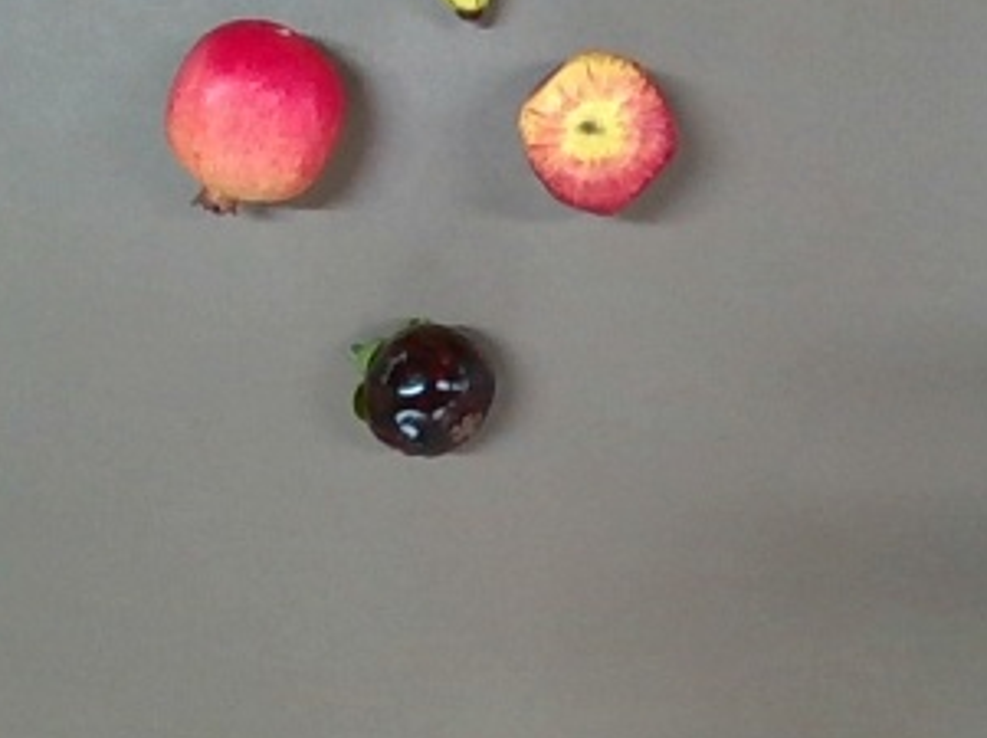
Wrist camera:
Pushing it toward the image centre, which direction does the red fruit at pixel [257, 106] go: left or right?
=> Right.
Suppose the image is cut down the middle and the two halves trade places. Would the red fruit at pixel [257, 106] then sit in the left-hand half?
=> No.
